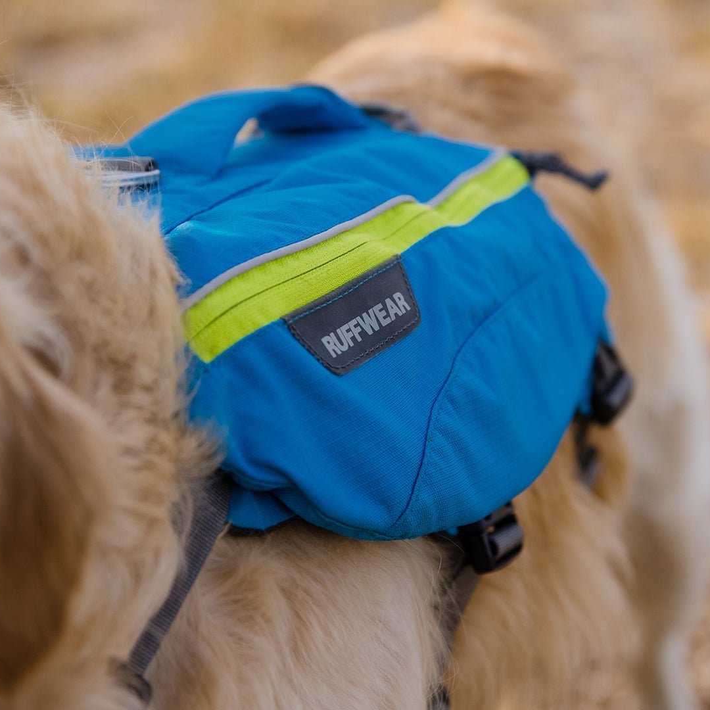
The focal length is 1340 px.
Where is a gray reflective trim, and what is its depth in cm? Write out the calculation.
Position in the image: (339, 229)
Opposite edges: (180, 305), (505, 156)
Apparent size = √((505 - 180)² + (305 - 156)²) = 358 px
Physical size ≈ 17.4 cm
Distance from the camera = focal length × physical size / apparent size = 1340 × 17.4 / 358 = 65.1 cm
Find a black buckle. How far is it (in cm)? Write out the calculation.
Position in the image: (609, 386)
Opposite edges: (608, 423), (611, 345)
Apparent size = √((611 - 608)² + (423 - 345)²) = 78 px
Physical size ≈ 5.0 cm
Distance from the camera = focal length × physical size / apparent size = 1340 × 5.0 / 78 = 85.9 cm
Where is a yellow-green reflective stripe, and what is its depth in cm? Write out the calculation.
Position in the image: (336, 260)
Opposite edges: (185, 334), (523, 169)
Apparent size = √((523 - 185)² + (334 - 169)²) = 376 px
Physical size ≈ 18.8 cm
Distance from the camera = focal length × physical size / apparent size = 1340 × 18.8 / 376 = 67.0 cm
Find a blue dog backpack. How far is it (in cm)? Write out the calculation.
Position in the image: (371, 323)
Opposite edges: (214, 96), (517, 551)
Apparent size = √((517 - 214)² + (551 - 96)²) = 547 px
Physical size ≈ 28.5 cm
Distance from the camera = focal length × physical size / apparent size = 1340 × 28.5 / 547 = 69.8 cm
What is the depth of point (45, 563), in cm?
52.8
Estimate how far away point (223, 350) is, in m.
0.624
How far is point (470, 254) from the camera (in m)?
0.752
